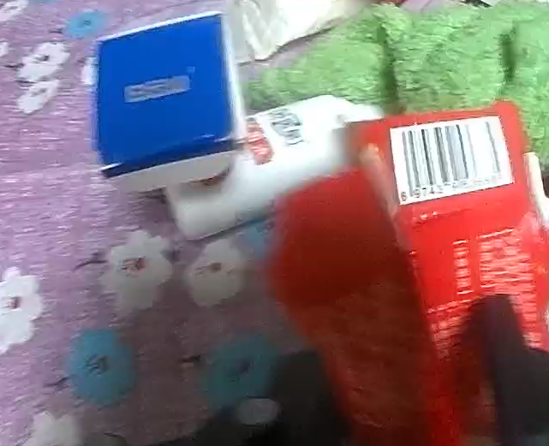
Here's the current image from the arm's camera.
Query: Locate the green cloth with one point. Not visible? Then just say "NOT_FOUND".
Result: [512, 55]
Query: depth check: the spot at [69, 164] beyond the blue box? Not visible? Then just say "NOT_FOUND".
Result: Yep
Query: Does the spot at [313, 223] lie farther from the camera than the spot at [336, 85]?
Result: Nope
